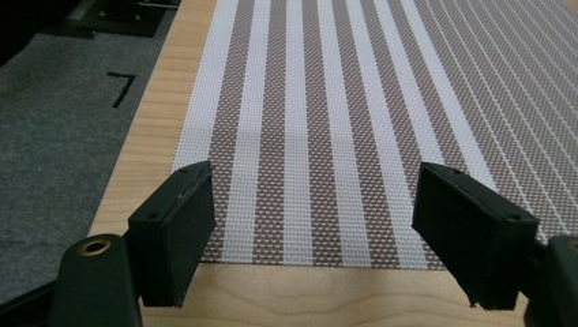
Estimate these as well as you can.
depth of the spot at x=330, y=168 13.5cm, roughly.
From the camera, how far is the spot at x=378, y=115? 15.7cm or so.
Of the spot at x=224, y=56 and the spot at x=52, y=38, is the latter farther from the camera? yep
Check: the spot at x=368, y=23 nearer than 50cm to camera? yep
